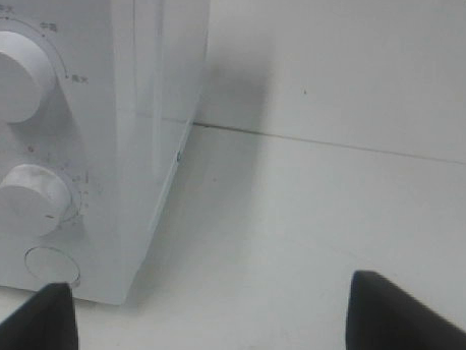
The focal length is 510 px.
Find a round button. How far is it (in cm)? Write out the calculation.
Position in the image: (51, 264)
Opposite edges: (25, 263), (78, 268)
Span in the image = √((78 − 25)² + (268 − 263)²) = 53 px
True span ≈ 3.4 cm
Depth = focal length × true span ÷ span in the image = 510 × 3.4 ÷ 53 = 32.7 cm
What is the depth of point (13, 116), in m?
0.23
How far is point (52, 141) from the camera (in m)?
0.25
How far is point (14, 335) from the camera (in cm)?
9.2
